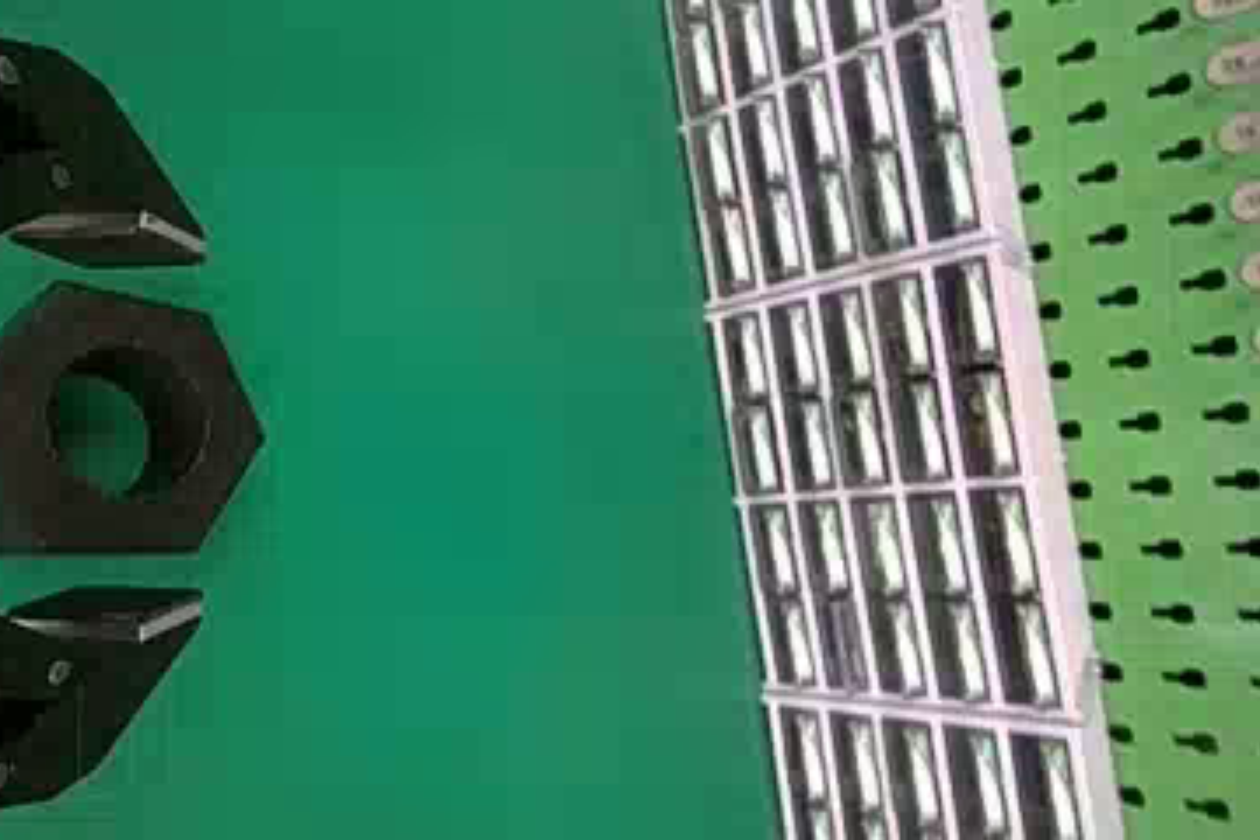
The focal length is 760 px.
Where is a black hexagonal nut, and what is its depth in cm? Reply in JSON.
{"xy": [110, 337], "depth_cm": 23.8}
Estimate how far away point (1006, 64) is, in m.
0.625
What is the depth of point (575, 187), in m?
0.536
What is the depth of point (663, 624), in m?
0.541
